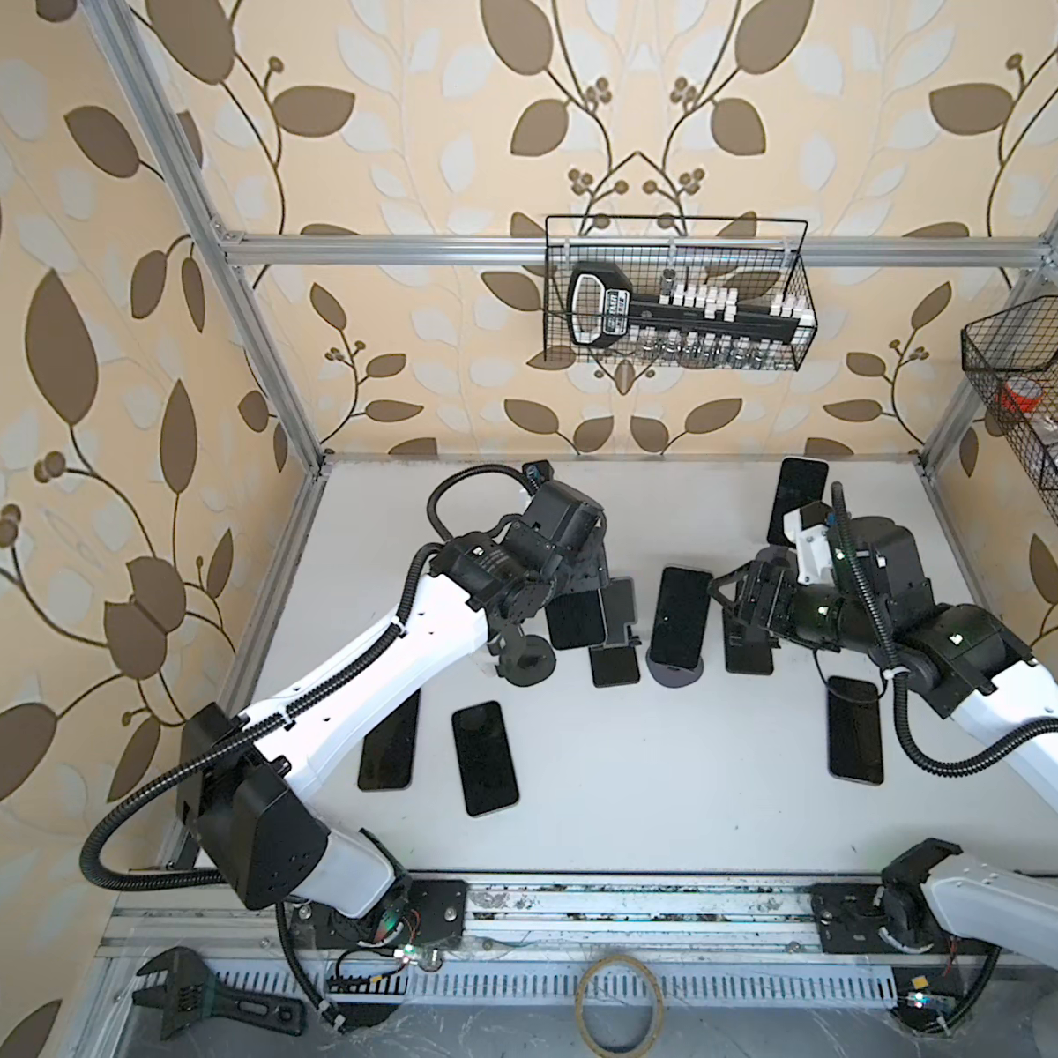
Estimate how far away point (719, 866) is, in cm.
79.3
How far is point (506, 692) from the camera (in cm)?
93.7
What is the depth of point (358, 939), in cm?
68.4
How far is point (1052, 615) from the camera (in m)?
0.96
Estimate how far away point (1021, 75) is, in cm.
78.2
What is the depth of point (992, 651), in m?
0.50
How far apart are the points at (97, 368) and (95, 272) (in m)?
0.11
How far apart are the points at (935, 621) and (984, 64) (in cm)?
70.4
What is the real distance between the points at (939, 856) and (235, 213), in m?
1.19
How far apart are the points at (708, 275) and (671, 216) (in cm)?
10.5
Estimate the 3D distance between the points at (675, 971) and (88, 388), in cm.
92.6
